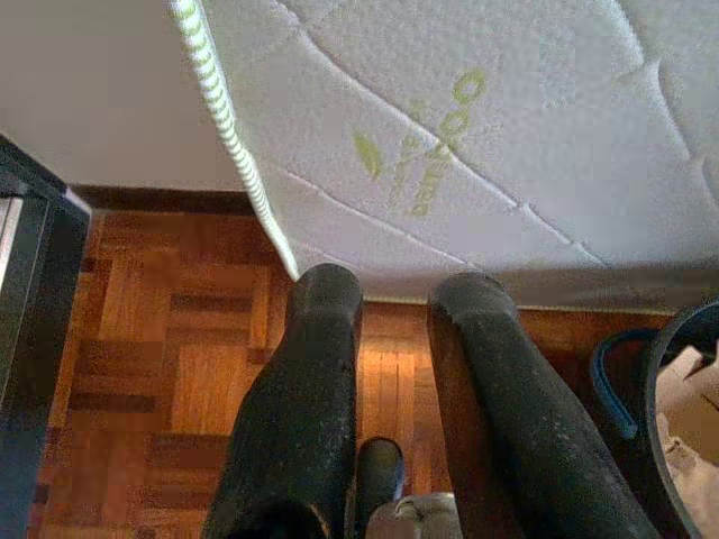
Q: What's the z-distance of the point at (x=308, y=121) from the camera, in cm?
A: 24.6 cm.
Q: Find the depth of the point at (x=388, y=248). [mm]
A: 469 mm.
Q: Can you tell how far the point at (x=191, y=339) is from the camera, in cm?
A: 70.6 cm.
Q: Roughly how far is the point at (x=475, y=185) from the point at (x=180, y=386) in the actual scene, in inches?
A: 22.3 in.
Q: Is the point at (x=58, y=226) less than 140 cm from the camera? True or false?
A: True.
